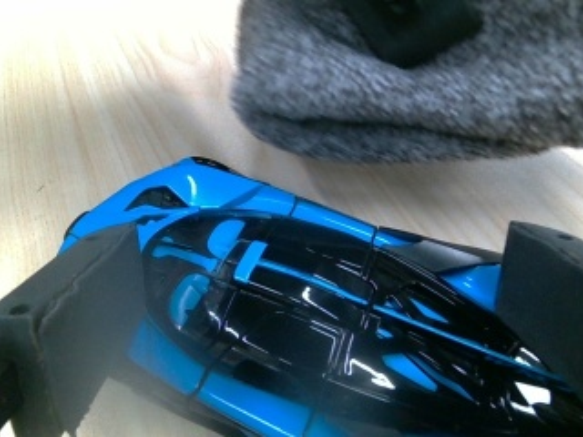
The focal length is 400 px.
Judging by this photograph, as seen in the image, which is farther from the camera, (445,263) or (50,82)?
(50,82)

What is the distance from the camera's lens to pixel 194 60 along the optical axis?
19.8 cm

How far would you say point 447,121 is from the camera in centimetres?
10.6

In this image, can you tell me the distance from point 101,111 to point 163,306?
12.5cm

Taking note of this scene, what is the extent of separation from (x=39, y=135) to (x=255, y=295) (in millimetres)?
138

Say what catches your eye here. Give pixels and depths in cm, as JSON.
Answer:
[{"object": "blue car", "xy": [308, 301], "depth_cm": 8.4}]

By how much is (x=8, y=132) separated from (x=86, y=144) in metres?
0.04

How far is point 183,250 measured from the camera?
0.316ft

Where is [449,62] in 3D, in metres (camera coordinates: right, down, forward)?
(0.041, -0.041, 0.105)

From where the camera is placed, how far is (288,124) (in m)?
0.13

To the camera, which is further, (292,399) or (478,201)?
(478,201)

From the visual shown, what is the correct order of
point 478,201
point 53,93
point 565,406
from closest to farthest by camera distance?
point 565,406 → point 478,201 → point 53,93

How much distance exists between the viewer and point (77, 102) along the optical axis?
0.584 feet

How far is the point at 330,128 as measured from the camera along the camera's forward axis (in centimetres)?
12.3

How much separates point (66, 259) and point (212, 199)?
0.138 feet

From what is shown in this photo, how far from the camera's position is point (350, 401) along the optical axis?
0.248 feet

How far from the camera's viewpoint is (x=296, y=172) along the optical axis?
15.5 centimetres

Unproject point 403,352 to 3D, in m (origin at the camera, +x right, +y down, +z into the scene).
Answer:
(0.022, 0.027, 0.079)
